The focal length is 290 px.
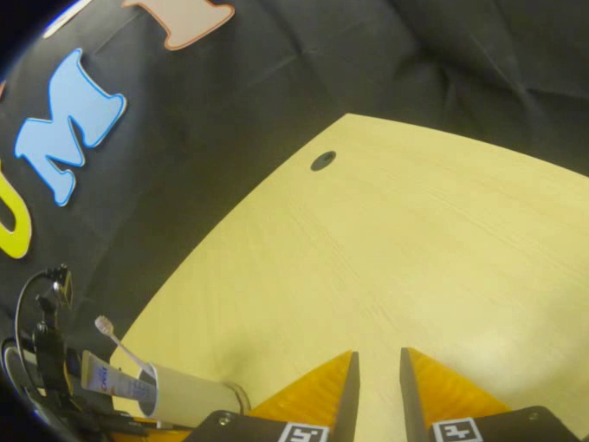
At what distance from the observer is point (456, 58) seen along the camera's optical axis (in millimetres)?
424

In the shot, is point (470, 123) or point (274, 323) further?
point (470, 123)

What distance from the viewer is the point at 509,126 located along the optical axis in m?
0.425

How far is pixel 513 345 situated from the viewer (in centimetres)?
13.3

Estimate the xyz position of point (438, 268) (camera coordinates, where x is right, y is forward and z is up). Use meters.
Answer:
(0.124, 0.220, -0.045)

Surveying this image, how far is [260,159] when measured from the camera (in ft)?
2.121

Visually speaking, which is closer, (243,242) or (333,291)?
(333,291)

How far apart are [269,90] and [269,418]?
0.637 meters

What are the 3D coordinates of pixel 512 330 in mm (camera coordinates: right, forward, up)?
(148, 140, -84)

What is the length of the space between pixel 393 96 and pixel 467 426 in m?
0.702

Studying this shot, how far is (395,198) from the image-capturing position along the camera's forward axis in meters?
0.321

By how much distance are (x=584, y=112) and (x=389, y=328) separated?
0.448 meters

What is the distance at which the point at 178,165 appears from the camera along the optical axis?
1.932ft

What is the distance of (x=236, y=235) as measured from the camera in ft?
1.794

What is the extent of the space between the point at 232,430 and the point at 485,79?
0.628 meters

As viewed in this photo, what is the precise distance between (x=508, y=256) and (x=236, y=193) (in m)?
0.591

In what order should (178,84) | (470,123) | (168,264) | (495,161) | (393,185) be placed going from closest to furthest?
(495,161) < (393,185) < (178,84) < (470,123) < (168,264)

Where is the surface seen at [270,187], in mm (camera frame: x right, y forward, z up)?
(-52, 603, 81)

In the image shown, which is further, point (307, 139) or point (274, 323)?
point (307, 139)

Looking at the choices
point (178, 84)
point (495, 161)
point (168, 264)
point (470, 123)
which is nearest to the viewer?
point (495, 161)

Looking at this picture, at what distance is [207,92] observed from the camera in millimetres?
529

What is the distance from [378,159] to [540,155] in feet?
1.092

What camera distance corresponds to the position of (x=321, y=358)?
0.234m
